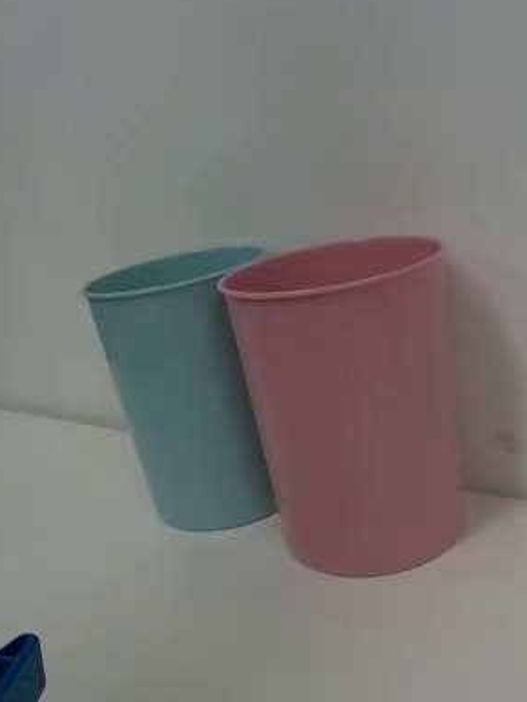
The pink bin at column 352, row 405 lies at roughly 472 millimetres from the camera.
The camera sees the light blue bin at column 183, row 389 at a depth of 586 millimetres.
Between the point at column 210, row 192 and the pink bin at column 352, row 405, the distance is 304 millimetres.
